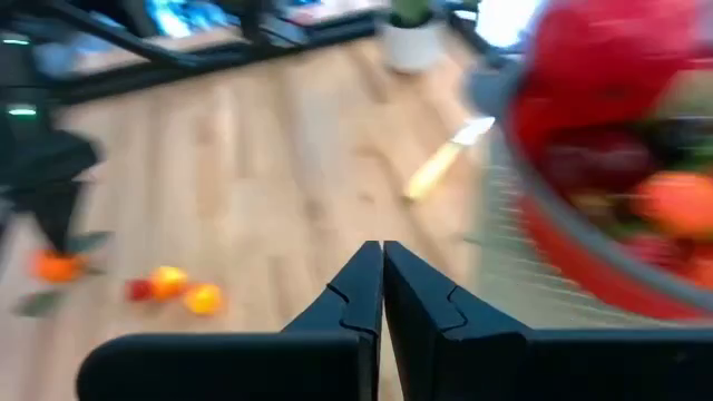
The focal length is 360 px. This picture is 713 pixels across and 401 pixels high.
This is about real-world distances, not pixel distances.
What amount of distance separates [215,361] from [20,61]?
412 mm

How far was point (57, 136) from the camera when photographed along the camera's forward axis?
12.90 inches

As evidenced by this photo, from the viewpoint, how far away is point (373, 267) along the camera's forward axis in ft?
0.281

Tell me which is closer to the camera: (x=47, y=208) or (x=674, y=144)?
(x=674, y=144)

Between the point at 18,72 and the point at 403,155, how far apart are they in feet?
1.311

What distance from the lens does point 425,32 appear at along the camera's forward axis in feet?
1.751

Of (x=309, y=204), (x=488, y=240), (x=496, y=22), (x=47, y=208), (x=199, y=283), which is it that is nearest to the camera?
(x=488, y=240)

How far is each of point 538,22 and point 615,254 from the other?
0.127 metres

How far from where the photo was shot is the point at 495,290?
0.223m

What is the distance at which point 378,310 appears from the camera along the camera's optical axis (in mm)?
68

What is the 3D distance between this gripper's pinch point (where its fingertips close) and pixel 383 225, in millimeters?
312

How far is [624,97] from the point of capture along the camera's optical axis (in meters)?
0.181

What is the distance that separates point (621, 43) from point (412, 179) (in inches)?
11.96

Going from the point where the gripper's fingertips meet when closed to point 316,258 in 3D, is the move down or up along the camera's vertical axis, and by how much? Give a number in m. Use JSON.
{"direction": "down", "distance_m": 0.048}

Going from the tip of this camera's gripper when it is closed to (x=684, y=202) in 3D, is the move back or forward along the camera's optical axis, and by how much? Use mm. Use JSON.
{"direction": "forward", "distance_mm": 48}

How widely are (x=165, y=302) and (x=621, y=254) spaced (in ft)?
1.304

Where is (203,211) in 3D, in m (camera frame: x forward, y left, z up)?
(0.455, 0.190, -0.016)

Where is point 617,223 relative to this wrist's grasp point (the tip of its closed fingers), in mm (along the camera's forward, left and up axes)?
(71, -121, 6)

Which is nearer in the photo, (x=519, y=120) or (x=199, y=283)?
(x=519, y=120)

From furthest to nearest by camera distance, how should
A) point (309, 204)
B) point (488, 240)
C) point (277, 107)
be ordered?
point (277, 107)
point (309, 204)
point (488, 240)

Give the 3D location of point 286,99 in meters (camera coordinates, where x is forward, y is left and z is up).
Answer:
(0.585, 0.109, 0.158)

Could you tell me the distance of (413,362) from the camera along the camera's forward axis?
7.5 centimetres

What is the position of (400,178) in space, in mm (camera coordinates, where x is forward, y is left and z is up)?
(462, -58, 24)

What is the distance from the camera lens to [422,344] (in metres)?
0.068

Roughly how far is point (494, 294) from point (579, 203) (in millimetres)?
72

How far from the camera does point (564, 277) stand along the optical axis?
214 millimetres

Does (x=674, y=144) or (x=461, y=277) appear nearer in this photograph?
(x=674, y=144)
